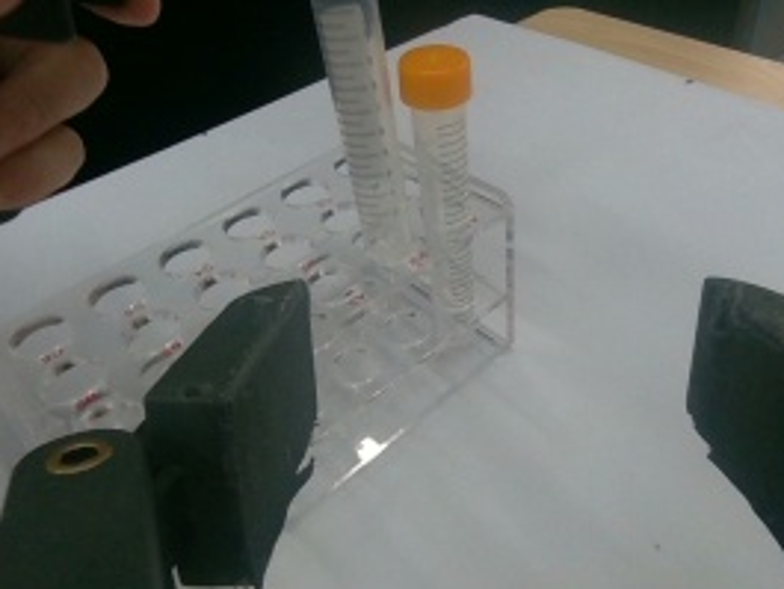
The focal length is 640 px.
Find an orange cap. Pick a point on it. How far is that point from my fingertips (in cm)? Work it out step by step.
Where the fingertips would meet: at (508, 381), depth ≈ 11.2 cm
Orange cap: at (433, 66), depth ≈ 17.8 cm
Forward = object depth - fingertip depth = 17.8 - 11.2 = 6.6 cm
Right of the fingertips ≈ -1.5 cm
Down from the fingertips ≈ -8.3 cm
Straight-line distance = √(forward² + right² + down²) = √(6.6² + (-1.5)² + (-8.3)²) = 10.7 cm
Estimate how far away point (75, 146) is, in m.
0.184
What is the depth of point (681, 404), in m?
0.238
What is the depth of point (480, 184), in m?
0.215
